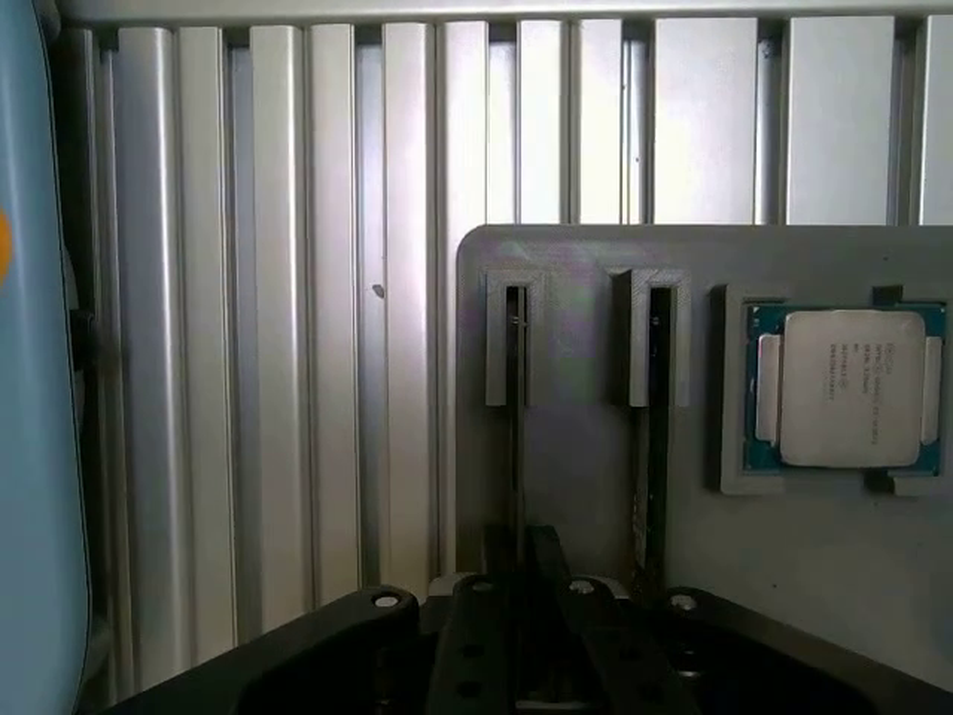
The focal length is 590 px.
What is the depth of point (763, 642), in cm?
8.6
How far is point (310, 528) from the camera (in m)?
0.182
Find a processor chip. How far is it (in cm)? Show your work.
Location: (852, 383)
Edges: (849, 467), (855, 309)
Size in the image = sqrt((855 - 849)^2 + (467 - 309)^2) = 158 px
Physical size ≈ 4.2 cm
Distance = focal length * physical size / size in the image = 590 * 4.2 / 158 = 15.7 cm
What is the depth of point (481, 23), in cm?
17.3
